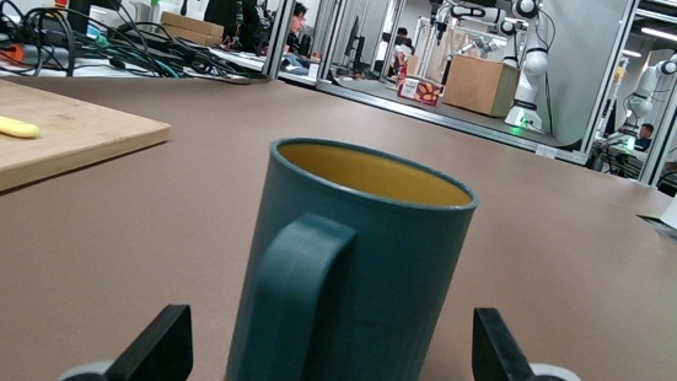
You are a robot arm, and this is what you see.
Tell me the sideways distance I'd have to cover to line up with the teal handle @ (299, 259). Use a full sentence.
The left/right gap between the gripper fingers and the teal handle @ (299, 259) measures 0.3 inches left.
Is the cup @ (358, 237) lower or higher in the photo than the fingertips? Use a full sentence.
In the photo, the cup @ (358, 237) appears higher than the fingertips.
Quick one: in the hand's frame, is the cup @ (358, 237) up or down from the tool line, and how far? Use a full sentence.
From the hand camera's perspective, the cup is offset from the gripper centerline by 1.3 inches up.
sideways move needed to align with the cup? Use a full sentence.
The TCP must translate sideways to align with the cup, by 0.3 inches right.
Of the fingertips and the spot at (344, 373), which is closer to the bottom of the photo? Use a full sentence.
The spot at (344, 373) is closer to the bottom edge than the fingertips.
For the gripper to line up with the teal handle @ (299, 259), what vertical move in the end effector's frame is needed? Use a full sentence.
From the hand camera's perspective, the teal handle @ (299, 259) is offset from the gripper centerline by 1.2 inches up.
